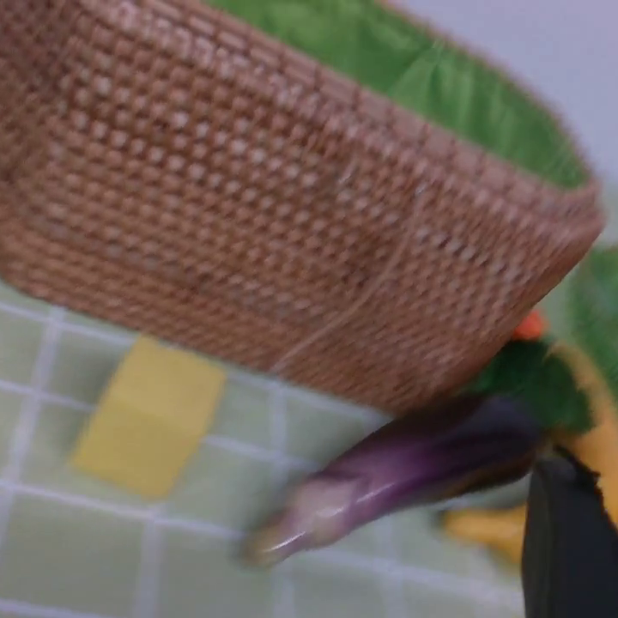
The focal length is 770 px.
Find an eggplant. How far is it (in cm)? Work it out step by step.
Position in the image: (459, 447)
Endpoints: (374, 431), (401, 509)
Size in pixels = sqrt((401 - 374)**2 + (509 - 431)**2) = 83 px
Physical size ~ 3.3 cm
Distance from the camera = focal length * physical size / size in pixels = 770 * 3.3 / 83 = 30.6 cm
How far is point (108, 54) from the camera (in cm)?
24.9
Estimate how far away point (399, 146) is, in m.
0.275
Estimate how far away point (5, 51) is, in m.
0.270
